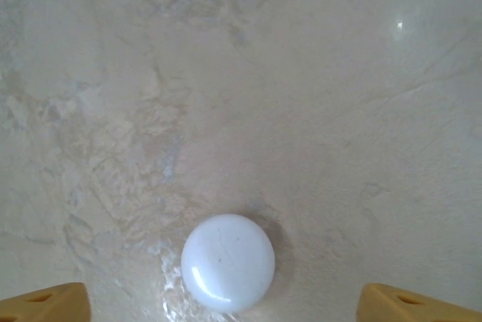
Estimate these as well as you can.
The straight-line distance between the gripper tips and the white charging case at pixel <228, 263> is 6.3 centimeters.
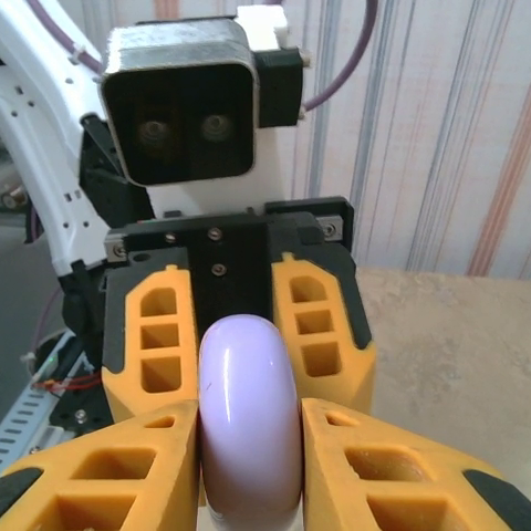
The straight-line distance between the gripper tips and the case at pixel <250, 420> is 1.6 centimeters.
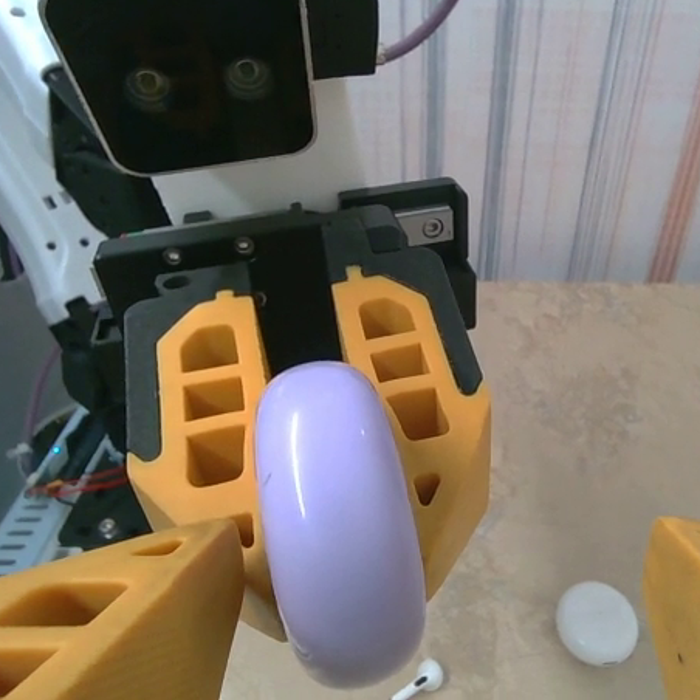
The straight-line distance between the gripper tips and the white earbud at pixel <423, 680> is 30.9 centimeters.
